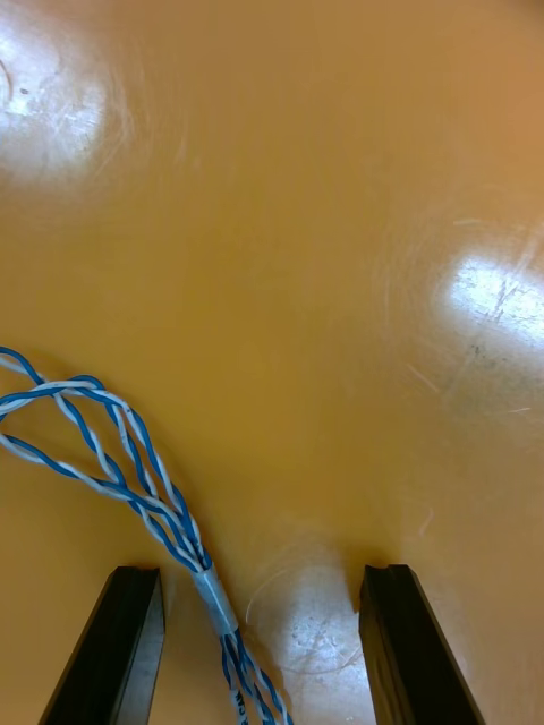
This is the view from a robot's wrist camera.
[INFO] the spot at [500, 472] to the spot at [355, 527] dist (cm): 3.4
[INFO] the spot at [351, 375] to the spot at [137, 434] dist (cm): 4.5
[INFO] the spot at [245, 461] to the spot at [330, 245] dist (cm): 4.7
